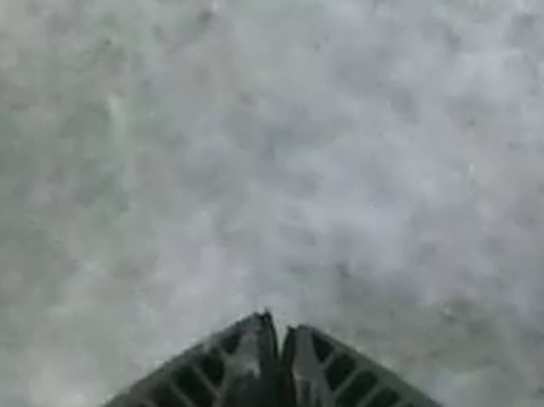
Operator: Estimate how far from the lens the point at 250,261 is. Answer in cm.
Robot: Around 15.7 centimeters.
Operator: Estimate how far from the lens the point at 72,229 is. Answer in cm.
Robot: Around 15.8 centimeters.
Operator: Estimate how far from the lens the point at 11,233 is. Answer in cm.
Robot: Around 15.8 centimeters.
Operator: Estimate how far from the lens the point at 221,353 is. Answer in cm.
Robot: Around 12.5 centimeters.
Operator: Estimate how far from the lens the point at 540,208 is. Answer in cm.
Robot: Around 15.8 centimeters.
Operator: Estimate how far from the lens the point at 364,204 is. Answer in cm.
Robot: Around 15.9 centimeters.
